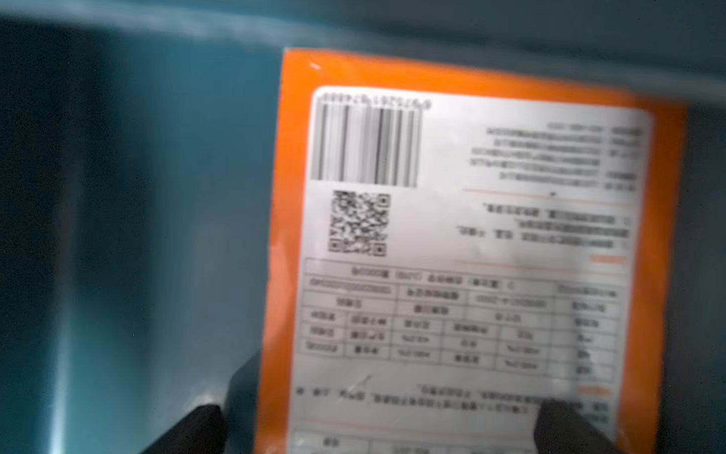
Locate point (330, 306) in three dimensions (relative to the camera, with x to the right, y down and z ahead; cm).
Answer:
(-0.9, 2.1, 9.5)

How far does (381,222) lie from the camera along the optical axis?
93 mm

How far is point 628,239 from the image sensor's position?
0.088 meters

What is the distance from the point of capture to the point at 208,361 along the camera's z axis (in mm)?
103

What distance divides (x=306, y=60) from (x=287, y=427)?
96mm

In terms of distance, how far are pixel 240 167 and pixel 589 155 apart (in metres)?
0.099

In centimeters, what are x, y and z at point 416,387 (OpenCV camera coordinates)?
(1.5, 4.2, 9.2)

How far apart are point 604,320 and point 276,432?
0.313 feet

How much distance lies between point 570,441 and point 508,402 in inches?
0.63

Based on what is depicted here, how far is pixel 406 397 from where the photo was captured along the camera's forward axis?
0.092 metres

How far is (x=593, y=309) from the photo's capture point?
3.49 inches

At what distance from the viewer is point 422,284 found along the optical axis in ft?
0.303

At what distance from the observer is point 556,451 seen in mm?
82

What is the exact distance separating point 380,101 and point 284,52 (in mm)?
30

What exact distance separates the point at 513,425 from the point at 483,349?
0.021 metres

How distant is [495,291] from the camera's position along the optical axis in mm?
91

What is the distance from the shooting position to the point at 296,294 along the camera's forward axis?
9.6 centimetres

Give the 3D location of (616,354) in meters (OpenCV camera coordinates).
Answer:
(0.069, 0.032, 0.088)
